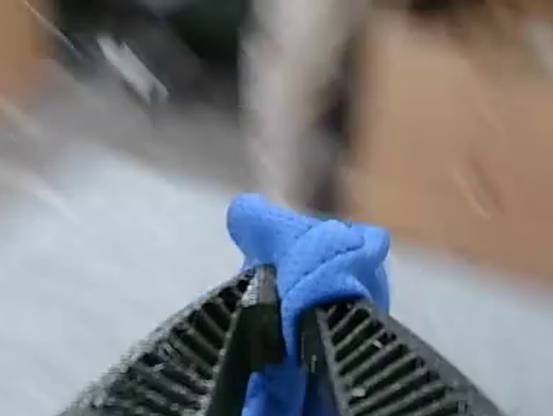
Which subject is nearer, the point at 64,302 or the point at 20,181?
the point at 64,302

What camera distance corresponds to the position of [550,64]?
1064mm

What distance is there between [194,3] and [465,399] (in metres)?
2.025

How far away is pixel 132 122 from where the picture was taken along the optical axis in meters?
1.910

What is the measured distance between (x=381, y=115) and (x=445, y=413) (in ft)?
3.757

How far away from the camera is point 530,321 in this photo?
18.43 inches

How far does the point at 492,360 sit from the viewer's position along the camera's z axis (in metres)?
0.449

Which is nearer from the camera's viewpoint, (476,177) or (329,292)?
(329,292)

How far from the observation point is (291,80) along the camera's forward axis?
122.1 centimetres

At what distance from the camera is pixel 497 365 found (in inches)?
17.52

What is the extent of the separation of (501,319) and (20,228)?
405 mm

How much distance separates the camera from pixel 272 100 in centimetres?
127.8

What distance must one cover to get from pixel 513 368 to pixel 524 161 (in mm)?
797

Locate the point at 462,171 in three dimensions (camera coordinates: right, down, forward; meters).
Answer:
(0.352, -0.068, 1.226)

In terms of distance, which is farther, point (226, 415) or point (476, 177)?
point (476, 177)

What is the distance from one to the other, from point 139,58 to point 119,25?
0.190 metres

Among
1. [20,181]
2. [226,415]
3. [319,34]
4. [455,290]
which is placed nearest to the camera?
[226,415]

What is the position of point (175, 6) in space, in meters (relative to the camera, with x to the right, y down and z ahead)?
(-0.310, -0.620, 2.019)

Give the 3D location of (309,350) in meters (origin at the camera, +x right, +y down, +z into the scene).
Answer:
(0.006, 0.025, 0.117)

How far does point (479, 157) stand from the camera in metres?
1.191

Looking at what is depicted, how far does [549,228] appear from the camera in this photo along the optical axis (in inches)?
49.07

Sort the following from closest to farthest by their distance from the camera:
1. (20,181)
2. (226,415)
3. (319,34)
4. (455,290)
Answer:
(226,415) < (455,290) < (319,34) < (20,181)

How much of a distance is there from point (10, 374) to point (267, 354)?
1.369 feet
